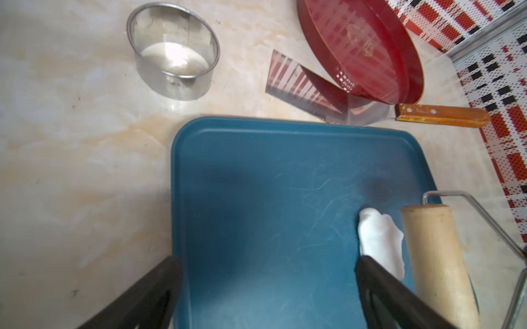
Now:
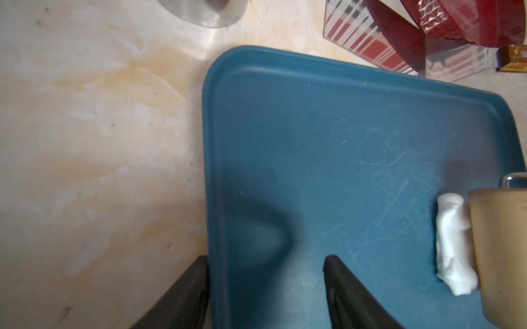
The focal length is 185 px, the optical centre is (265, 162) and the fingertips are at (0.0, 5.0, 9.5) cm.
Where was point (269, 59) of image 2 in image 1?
[221, 123]
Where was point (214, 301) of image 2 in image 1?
[179, 284]
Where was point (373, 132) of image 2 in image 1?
[303, 166]
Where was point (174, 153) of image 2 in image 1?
[156, 183]
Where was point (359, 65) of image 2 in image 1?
[289, 121]
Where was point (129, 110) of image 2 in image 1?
[127, 156]
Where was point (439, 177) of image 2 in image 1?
[360, 196]
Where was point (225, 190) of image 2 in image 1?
[186, 211]
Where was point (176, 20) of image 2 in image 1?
[161, 98]
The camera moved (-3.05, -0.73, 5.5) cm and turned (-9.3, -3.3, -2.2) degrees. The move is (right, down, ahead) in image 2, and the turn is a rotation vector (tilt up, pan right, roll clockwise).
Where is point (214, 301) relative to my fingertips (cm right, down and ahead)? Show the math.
Match in image 1: (179, 284)
Lens distortion: small
With the camera's turn undone = (179, 284) rotated by (9.3, 3.3, 2.2) degrees = (195, 240)
Shift in y = 240 - 301 = -61 px
Pixels from centre = 240 - 162 = 78 px
Depth = (focal length * move down - pixels from centre * move ahead) / shift = (185 * (-0.73) - 78 * 5.5) / (-61) = (-135.05 - 429) / (-61) = -564.05 / (-61) = 9.2 cm
Right of the camera ~ -2.6 cm
Down from the camera ~ 6.5 cm
Offset = (right, down, depth) - fingertips = (-2.6, 6.5, 9.2) - (0.0, 5.0, 9.5) = (-2.6, 1.5, -0.3) cm
Between the fingers? maybe
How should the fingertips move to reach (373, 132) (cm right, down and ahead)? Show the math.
Match in image 1: (303, 166)
Lens distortion: small
With the camera's turn undone = (303, 166) rotated by (9.3, 3.3, 2.2) degrees = (315, 137)
Shift in x = 315 - 373 = -58 px
Pixels from centre = 315 - 265 = 50 px
Depth = (focal length * move right - pixels from centre * move ahead) / shift = (185 * (-3.05) - 50 * 5.5) / (-58) = (-564.25 - 275) / (-58) = -839.25 / (-58) = 14.5 cm
Right of the camera ~ 8.5 cm
Down from the camera ~ -2.2 cm
Offset = (right, down, depth) - fingertips = (8.5, -2.2, 14.5) - (0.0, 5.0, 9.5) = (8.5, -7.2, 5.0) cm
Between the fingers? no
